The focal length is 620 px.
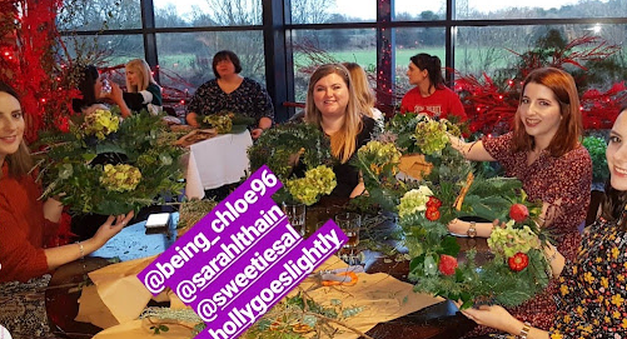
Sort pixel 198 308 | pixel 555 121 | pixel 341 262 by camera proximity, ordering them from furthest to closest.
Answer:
1. pixel 555 121
2. pixel 341 262
3. pixel 198 308

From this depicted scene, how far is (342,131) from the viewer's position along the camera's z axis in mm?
3246

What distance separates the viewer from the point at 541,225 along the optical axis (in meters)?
2.04

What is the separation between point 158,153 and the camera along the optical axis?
8.01ft

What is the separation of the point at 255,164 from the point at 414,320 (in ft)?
4.53

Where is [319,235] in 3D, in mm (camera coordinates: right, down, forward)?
(24, 249, 2341)

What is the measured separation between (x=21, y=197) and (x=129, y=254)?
43 centimetres

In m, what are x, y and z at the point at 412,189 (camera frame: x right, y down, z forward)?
(0.33, 0.07, 2.05)

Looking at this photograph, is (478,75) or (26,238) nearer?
(26,238)

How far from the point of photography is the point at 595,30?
566 centimetres

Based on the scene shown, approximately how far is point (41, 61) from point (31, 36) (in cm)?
15

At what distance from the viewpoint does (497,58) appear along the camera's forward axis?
608 centimetres

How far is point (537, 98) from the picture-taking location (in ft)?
8.73

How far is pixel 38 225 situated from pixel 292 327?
121cm

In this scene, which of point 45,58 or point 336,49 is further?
point 336,49

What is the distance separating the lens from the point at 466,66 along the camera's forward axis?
6.26m

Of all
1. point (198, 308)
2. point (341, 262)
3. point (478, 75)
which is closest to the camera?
point (198, 308)

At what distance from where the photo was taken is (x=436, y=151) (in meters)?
2.53

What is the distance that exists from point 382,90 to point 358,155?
4184mm

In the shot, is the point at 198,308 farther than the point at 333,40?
No

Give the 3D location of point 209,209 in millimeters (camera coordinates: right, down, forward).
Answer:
(-433, 167, 2635)

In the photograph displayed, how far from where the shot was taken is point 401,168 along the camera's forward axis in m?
2.66

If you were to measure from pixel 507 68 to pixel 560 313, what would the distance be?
4400mm
